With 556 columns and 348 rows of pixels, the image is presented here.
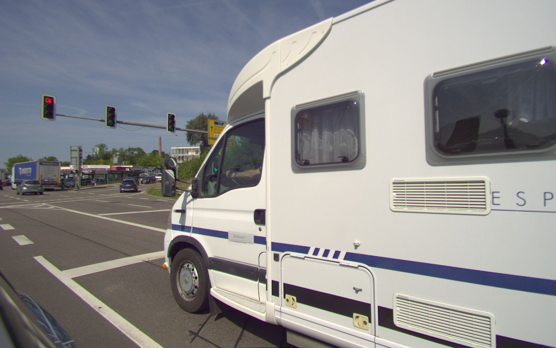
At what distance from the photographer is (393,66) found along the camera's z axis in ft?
5.56

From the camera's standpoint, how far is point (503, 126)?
9.97ft

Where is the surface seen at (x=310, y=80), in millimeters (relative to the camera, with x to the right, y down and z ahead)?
(250, -608, 1954)

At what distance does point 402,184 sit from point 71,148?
5143 cm

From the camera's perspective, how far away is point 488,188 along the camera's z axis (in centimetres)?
142

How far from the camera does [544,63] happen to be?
4.46 feet

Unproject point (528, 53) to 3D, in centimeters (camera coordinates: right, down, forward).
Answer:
(117, -53, 133)

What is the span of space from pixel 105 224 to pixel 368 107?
1030cm

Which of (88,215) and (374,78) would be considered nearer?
(374,78)

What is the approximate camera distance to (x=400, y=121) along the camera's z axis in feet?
5.50

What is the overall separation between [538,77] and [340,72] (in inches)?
38.8

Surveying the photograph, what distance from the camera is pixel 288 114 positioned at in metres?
2.05

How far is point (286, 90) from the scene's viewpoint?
2.09 metres

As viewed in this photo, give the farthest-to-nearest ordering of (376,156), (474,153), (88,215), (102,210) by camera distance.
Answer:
(102,210) → (88,215) → (376,156) → (474,153)

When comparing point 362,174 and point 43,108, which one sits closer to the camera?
point 362,174

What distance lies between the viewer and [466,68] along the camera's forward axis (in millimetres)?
1475

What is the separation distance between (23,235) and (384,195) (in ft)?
31.2

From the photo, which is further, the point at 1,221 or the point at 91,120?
the point at 91,120

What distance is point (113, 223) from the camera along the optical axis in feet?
32.8

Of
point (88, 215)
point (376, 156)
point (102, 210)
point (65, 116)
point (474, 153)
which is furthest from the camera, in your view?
point (65, 116)

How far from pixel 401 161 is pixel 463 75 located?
526 mm

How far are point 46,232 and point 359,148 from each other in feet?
31.2

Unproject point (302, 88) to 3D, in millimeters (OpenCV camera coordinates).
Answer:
(198, -562, 1990)
